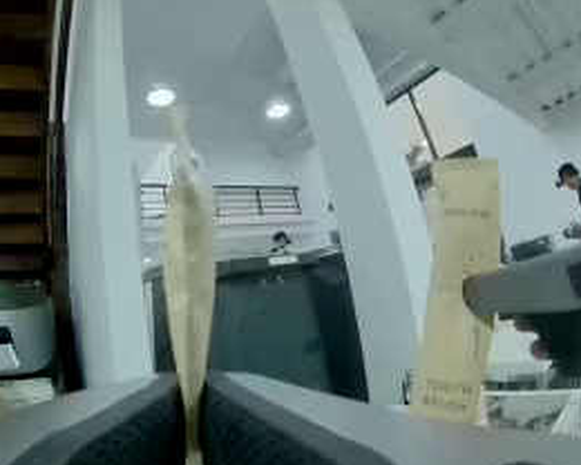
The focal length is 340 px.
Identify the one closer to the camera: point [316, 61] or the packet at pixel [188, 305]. packet at pixel [188, 305]
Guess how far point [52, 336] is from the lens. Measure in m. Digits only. 1.27
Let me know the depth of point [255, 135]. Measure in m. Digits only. 6.01
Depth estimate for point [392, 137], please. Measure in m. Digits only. 1.26
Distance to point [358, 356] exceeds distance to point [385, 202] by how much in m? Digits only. 0.25
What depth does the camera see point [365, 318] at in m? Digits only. 1.22
